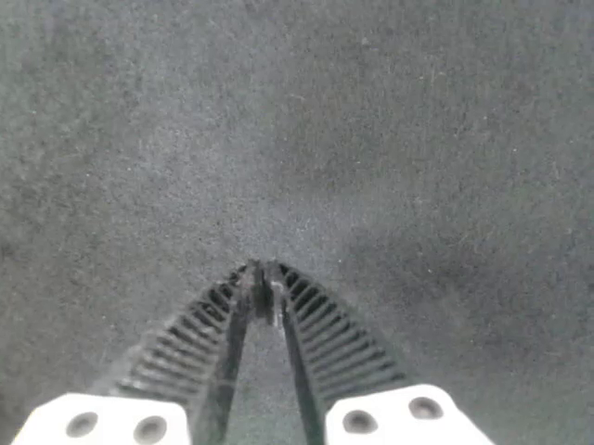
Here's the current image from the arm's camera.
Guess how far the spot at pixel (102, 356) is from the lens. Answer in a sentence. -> The spot at pixel (102, 356) is at a depth of 16.7 cm.
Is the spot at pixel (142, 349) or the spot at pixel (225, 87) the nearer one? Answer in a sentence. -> Comparing how far the spot at pixel (142, 349) and the spot at pixel (225, 87) are from the camera, the nearer is the spot at pixel (142, 349).
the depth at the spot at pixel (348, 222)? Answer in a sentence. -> Measured from the camera, the spot at pixel (348, 222) is 15.3 cm away.
